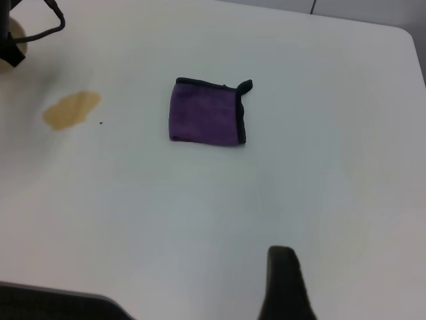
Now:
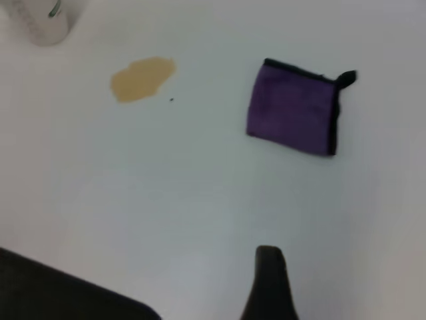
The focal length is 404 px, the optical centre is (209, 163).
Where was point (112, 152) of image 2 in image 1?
[53, 171]
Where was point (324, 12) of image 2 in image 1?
[217, 43]
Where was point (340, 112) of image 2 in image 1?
[244, 112]
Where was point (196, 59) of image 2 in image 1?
[117, 88]
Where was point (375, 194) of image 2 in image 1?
[283, 167]
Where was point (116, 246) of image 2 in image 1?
[67, 247]
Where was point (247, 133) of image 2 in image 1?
[171, 139]
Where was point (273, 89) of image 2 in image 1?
[186, 101]
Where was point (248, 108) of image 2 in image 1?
[168, 118]
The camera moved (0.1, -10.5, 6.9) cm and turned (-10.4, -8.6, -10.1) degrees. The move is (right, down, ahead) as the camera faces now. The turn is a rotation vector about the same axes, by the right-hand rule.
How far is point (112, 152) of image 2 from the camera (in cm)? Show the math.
Same point in image 1: (53, 171)
Lens distortion: small
With the camera's turn undone = (53, 171) rotated by (10.4, 8.6, 10.1) degrees = (124, 77)
Disparity in y = 77 - 152 = -75 px
Pixels from centre = 77 - 163 = -86 px
Depth = (focal length · move down - pixels from centre · move ahead) / disparity = (404 · (-10.5) - (-86) · 6.9) / (-75) = (-4242 - (-593.4)) / (-75) = -3648.6 / (-75) = 48.6 cm
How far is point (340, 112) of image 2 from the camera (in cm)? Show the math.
Same point in image 1: (244, 112)
Lens distortion: small
With the camera's turn undone = (244, 112) rotated by (10.4, 8.6, 10.1) degrees = (325, 46)
Disparity in y = 46 - 112 = -66 px
Pixels from centre = 46 - 163 = -117 px
Depth = (focal length · move down - pixels from centre · move ahead) / disparity = (404 · (-10.5) - (-117) · 6.9) / (-66) = (-4242 - (-807.3)) / (-66) = -3434.7 / (-66) = 52.0 cm
